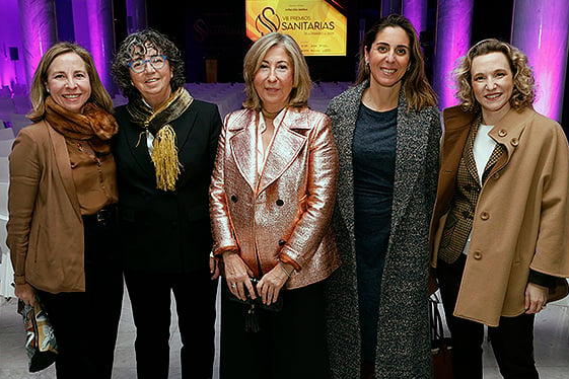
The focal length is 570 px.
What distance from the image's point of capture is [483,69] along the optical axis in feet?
6.90

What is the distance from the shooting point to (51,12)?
27.9ft

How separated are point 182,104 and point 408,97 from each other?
0.89 m

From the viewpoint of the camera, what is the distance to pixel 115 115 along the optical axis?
92.6 inches

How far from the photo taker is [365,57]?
2.27 metres

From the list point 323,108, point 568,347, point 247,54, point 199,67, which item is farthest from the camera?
point 199,67

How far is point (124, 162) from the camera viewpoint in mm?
2256

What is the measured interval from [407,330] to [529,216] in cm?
64

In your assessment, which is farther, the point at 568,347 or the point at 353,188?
the point at 568,347

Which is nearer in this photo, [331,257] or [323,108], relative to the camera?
[331,257]

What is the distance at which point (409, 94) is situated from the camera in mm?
2199

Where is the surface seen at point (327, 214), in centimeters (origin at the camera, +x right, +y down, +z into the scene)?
(15, 9, 202)

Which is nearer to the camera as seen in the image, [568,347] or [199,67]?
[568,347]

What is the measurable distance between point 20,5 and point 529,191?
8423mm

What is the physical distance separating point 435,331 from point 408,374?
2.14 ft

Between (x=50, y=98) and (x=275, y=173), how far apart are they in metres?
0.93

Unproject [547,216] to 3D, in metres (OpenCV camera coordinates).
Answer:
(0.94, 0.10, 2.03)

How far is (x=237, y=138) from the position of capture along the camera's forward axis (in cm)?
211

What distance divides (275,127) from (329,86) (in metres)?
12.1

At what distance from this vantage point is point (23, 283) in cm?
221

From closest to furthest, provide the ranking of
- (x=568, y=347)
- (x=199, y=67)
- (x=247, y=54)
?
(x=247, y=54)
(x=568, y=347)
(x=199, y=67)

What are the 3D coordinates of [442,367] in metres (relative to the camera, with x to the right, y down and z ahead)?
(0.71, 0.80, 2.52)

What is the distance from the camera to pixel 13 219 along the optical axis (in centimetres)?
214
